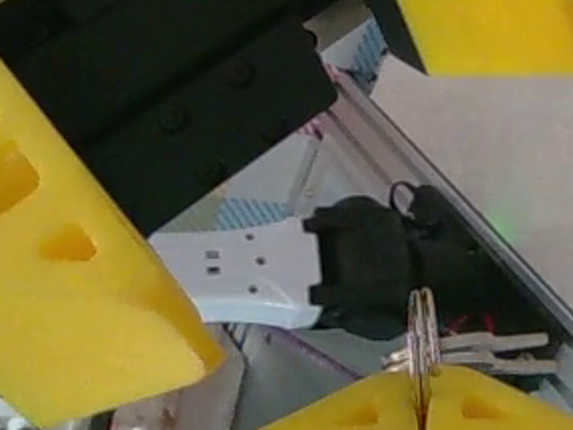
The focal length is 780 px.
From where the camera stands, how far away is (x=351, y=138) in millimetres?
795

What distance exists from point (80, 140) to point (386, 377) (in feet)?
0.293

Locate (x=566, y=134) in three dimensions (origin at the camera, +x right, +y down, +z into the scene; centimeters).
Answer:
(19.7, -5.6, 52.8)

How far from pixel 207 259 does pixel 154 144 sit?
35.2 cm

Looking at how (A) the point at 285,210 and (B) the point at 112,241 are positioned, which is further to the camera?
(A) the point at 285,210

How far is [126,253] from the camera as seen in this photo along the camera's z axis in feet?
0.290

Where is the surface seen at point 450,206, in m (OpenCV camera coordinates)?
(0.135, -0.007, 0.635)

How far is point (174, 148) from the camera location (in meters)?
0.162

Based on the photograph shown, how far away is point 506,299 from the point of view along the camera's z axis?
0.558 m

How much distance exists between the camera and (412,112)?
0.704 metres

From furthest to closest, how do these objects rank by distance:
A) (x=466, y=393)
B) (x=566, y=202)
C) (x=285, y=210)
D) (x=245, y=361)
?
1. (x=285, y=210)
2. (x=245, y=361)
3. (x=566, y=202)
4. (x=466, y=393)

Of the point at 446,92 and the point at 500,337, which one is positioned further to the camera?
the point at 446,92

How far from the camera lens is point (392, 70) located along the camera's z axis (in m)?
0.740

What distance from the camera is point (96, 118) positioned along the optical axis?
15.6cm

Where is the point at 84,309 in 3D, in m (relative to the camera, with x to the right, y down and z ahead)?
(-0.021, 0.010, 0.088)

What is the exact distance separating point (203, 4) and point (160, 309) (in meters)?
0.085

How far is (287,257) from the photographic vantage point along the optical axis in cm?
51.3

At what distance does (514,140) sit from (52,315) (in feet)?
1.735

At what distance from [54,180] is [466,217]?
1.809ft

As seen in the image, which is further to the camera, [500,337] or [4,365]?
[500,337]

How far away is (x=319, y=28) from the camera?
0.568 ft

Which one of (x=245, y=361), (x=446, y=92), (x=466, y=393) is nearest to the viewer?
(x=466, y=393)
